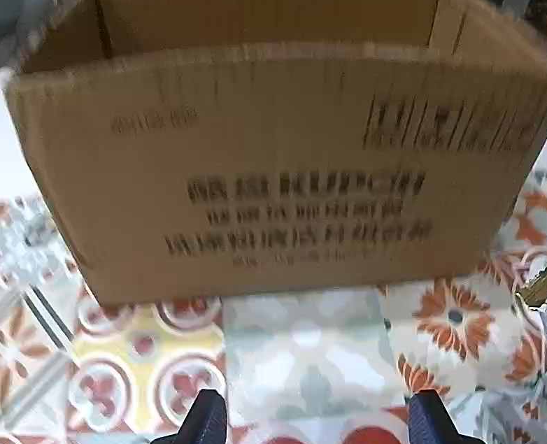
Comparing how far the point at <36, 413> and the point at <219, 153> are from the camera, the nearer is the point at <219, 153>.
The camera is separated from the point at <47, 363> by 21.7 centimetres.
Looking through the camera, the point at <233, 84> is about 14.2 centimetres away.
